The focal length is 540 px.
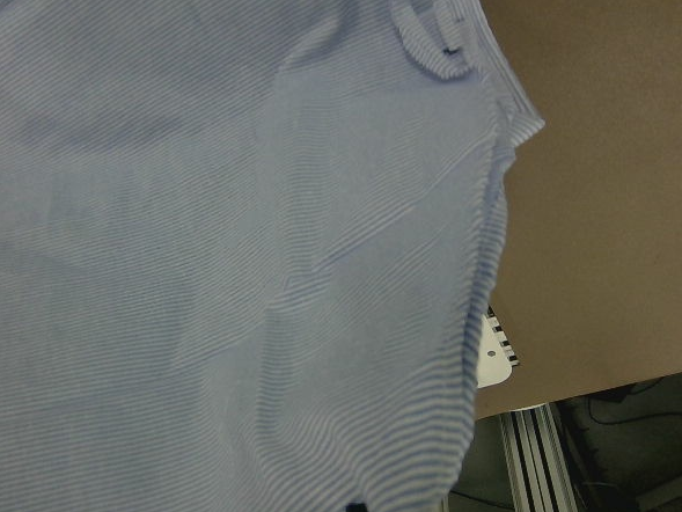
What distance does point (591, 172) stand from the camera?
0.363 meters

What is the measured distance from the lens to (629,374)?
478mm

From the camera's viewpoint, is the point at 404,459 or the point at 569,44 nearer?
the point at 404,459

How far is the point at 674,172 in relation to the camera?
0.356 meters

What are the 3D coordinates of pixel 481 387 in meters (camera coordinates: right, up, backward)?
(0.132, -0.124, -0.511)

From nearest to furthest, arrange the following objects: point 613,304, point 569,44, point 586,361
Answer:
point 569,44, point 613,304, point 586,361

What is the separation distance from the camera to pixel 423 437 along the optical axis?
0.499ft

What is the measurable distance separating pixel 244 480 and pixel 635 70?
0.309 metres

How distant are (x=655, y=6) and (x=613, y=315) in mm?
240

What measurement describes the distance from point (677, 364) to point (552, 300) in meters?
0.134

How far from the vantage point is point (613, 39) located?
0.309m

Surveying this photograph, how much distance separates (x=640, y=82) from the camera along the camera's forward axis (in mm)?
322

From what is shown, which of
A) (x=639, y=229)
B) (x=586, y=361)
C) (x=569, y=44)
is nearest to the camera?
(x=569, y=44)

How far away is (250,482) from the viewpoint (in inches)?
7.56

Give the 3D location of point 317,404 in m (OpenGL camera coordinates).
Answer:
(-0.008, -0.052, -0.188)

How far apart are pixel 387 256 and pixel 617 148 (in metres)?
0.221

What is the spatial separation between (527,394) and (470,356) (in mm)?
385

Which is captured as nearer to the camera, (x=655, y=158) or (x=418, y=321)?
(x=418, y=321)

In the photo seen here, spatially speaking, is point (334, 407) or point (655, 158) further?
point (655, 158)

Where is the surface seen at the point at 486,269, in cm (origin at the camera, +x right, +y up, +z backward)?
(4.8, -0.4, -17.9)

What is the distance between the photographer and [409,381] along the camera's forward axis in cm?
16.4

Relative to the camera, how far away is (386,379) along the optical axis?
0.564ft

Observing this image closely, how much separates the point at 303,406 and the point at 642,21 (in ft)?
0.925
